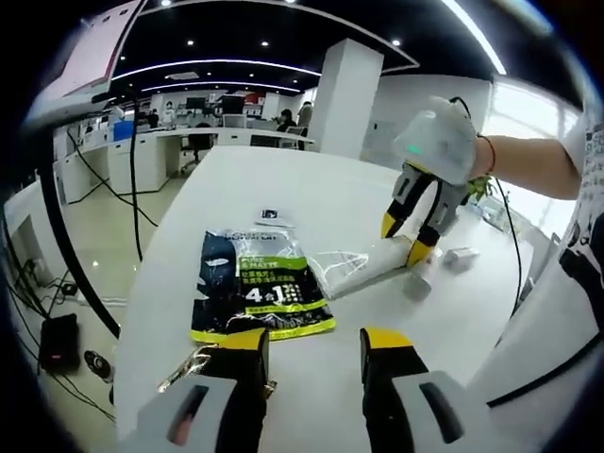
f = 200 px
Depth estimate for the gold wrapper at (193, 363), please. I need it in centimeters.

9.8

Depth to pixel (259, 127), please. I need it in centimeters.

295.2

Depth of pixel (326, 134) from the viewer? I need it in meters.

2.543

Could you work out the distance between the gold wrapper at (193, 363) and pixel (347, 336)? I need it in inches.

4.8

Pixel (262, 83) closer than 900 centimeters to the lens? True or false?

True

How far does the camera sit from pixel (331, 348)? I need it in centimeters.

13.8

